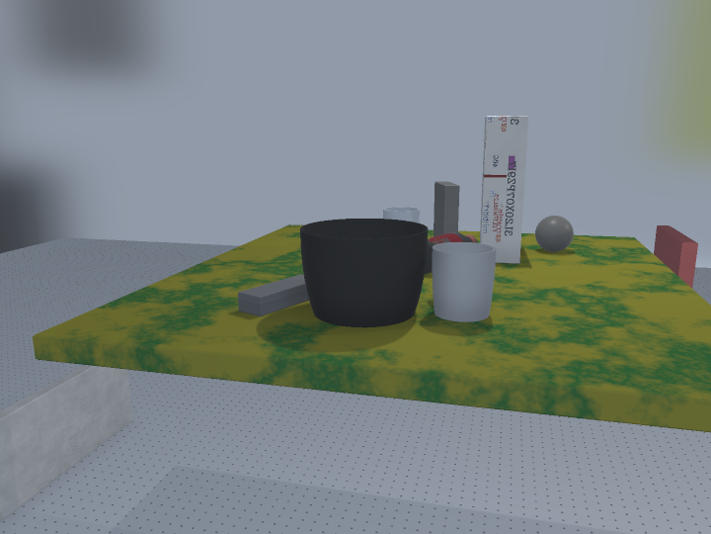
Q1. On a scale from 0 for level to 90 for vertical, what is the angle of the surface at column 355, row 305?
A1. ~78 degrees

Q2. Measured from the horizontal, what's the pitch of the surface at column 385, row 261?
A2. ~88 degrees

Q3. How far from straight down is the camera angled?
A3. ~77 degrees

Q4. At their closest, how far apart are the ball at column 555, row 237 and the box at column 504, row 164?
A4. ~0.034 m

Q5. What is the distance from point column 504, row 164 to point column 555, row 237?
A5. ~0.184 m

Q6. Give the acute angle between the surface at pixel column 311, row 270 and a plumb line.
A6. ~6 degrees

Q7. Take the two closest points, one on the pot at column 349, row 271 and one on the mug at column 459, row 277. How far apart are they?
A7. ~0.006 m

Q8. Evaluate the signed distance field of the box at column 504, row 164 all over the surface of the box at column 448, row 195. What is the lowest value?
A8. ~0.040 m

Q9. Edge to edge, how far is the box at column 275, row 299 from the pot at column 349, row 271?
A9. ~0.017 m

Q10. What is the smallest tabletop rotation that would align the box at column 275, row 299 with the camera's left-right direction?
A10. ~52 degrees

